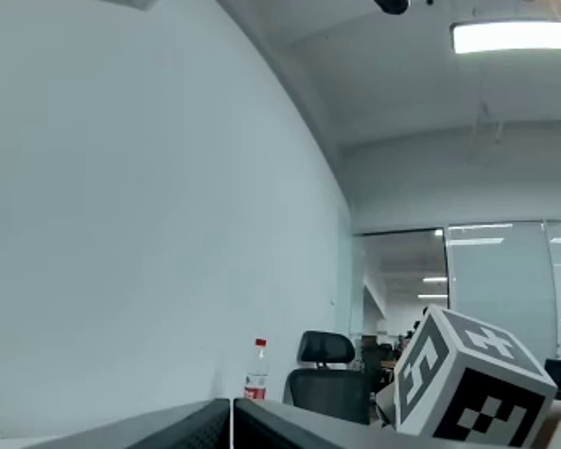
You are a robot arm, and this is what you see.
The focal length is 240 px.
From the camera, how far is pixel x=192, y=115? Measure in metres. 0.718 m.
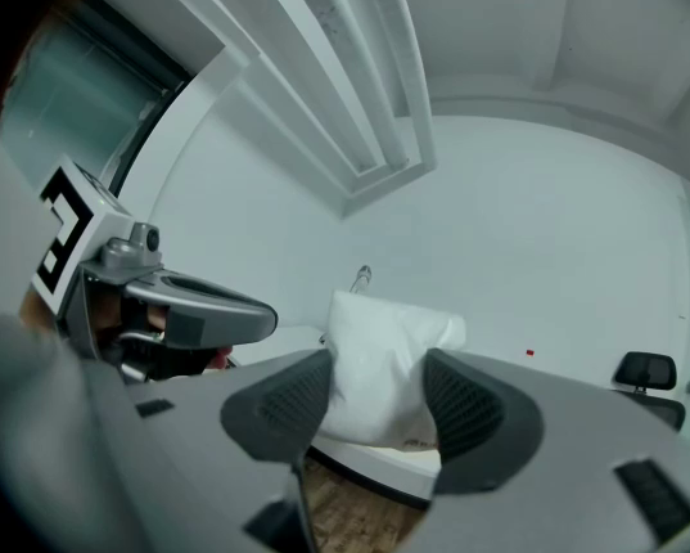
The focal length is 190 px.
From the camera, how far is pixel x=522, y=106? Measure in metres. 0.794 m.
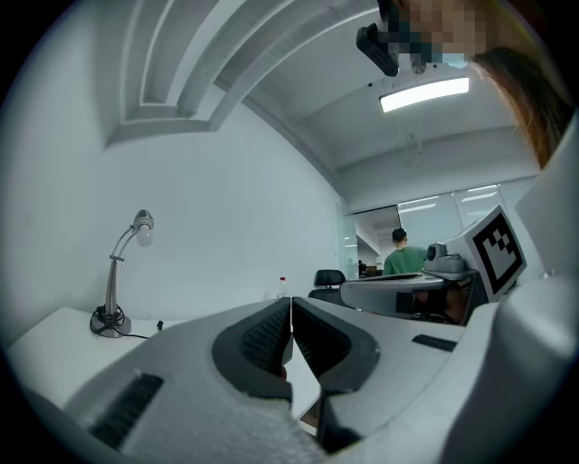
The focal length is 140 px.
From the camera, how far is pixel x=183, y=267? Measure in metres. 0.537 m.
